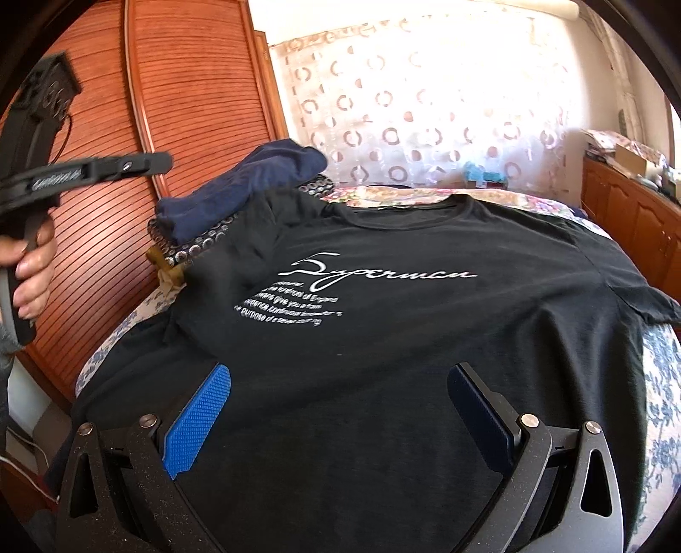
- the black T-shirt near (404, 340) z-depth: 196 mm.
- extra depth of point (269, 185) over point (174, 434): 338 mm.
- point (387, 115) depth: 1660 mm.
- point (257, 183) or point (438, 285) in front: Point (438, 285).
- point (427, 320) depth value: 204 mm.
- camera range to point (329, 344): 209 mm.
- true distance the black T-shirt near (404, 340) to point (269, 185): 334 mm.
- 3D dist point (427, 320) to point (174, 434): 189 mm.
